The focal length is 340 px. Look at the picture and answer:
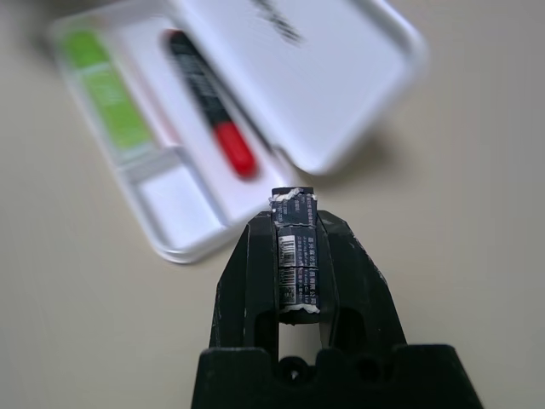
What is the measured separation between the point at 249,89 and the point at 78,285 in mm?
148

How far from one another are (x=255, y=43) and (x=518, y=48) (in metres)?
0.224

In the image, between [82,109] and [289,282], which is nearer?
[289,282]

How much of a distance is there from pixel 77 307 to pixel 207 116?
0.126 meters

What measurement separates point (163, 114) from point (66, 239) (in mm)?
93

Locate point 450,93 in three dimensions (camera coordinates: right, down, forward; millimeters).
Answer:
(135, -82, 244)

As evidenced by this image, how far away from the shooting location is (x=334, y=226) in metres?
0.109

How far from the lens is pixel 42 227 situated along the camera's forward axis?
7.06 inches

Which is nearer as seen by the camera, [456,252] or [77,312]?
[77,312]

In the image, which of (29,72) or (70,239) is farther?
(29,72)

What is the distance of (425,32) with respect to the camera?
0.271 meters

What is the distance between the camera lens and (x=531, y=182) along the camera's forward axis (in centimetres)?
21.5

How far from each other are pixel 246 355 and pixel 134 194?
5.81 inches

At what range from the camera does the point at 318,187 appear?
203 mm

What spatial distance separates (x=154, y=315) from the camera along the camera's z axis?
0.165 meters

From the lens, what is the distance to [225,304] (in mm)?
84

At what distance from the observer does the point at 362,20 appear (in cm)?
16.2

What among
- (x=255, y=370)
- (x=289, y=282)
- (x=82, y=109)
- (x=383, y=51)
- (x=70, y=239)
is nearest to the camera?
(x=255, y=370)

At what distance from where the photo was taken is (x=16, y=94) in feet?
0.711

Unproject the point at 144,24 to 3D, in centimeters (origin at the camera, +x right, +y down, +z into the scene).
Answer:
(-9.1, -13.4, 24.8)

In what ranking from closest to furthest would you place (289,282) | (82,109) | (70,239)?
(289,282)
(70,239)
(82,109)

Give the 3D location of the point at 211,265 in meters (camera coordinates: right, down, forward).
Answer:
(-0.029, 0.032, 0.178)

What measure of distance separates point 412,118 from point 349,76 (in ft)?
0.284
